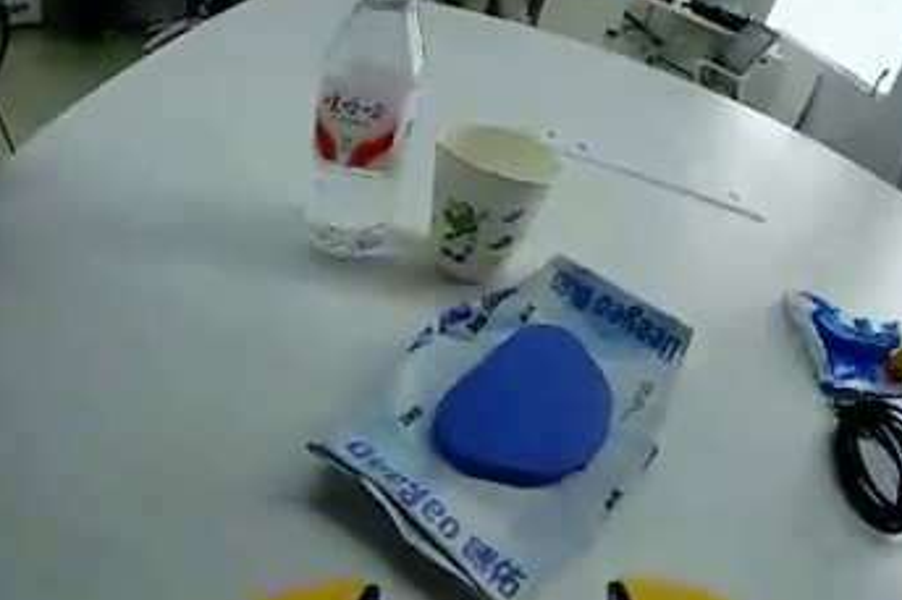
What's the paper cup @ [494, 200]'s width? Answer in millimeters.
59 mm.
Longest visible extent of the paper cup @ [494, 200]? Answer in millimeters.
99 mm.
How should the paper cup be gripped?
Grip it gently around the sides so the thin paper doesn't crush.
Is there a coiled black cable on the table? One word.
Yes
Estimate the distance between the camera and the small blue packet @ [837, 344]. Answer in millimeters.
393 mm.
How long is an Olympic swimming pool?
50 metres
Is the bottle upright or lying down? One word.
Upright
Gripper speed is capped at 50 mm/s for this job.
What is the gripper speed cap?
The gripper speed is capped at 50 mm/s.
